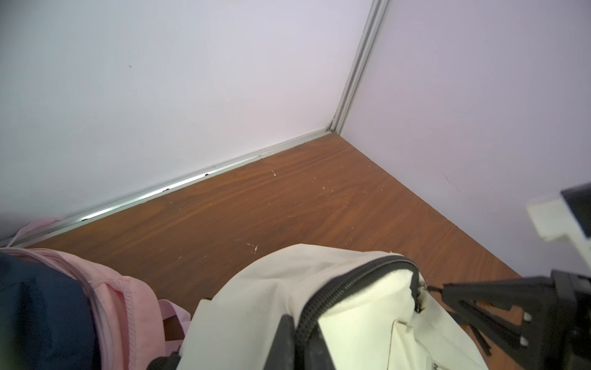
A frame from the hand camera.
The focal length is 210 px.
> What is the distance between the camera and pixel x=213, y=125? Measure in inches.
16.3 inches
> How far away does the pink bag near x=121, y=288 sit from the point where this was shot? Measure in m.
0.225 metres
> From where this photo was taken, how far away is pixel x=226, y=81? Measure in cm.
37.9 centimetres
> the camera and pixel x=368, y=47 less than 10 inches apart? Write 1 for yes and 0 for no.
0
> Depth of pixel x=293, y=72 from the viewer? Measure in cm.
46.2 centimetres
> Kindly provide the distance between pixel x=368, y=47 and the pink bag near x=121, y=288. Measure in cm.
66.2 centimetres
